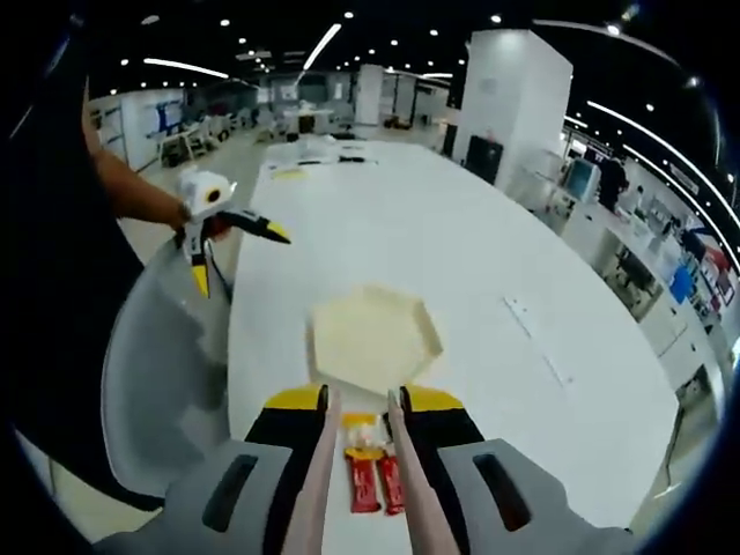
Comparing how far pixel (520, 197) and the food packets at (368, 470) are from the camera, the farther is pixel (520, 197).
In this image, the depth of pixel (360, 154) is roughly 4.3 ft.
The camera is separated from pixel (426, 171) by 3.9 ft.
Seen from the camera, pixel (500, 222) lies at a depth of 2.7 ft.
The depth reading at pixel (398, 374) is 1.2 ft.
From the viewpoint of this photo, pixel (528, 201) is 8.4 ft away.
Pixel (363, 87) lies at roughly 15.4 ft from the camera.
